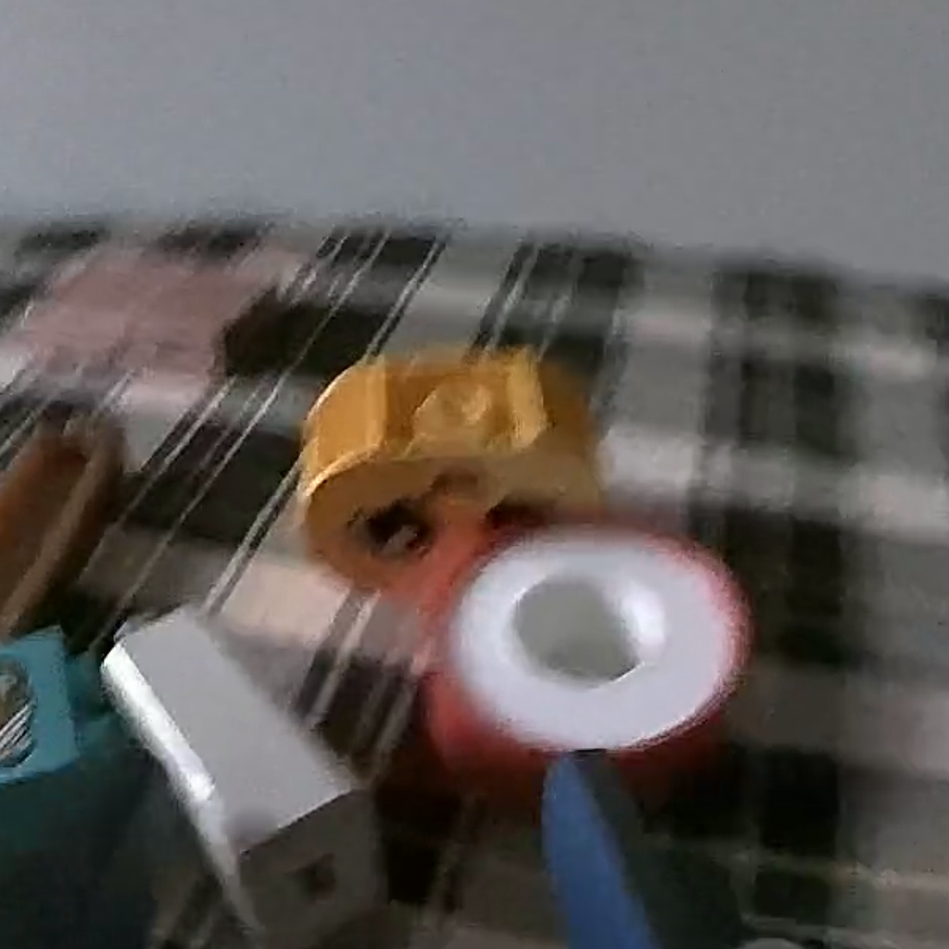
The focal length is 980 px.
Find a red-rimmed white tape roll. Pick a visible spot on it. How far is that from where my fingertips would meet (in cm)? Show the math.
Where the fingertips would meet: pixel (358, 791), depth ≈ 12.9 cm
Red-rimmed white tape roll: pixel (581, 635), depth ≈ 17.1 cm
Ahead = object depth − fingertip depth = 17.1 − 12.9 = 4.2 cm
Right of the fingertips ≈ 4.0 cm
Down from the fingertips ≈ -1.6 cm
Total distance = √(ahead² + right² + down²) = √(4.2² + 4.0² + (-1.6)²) = 6.0 cm
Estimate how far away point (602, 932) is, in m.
0.09
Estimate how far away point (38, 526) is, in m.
0.22
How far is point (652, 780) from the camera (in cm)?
15.2
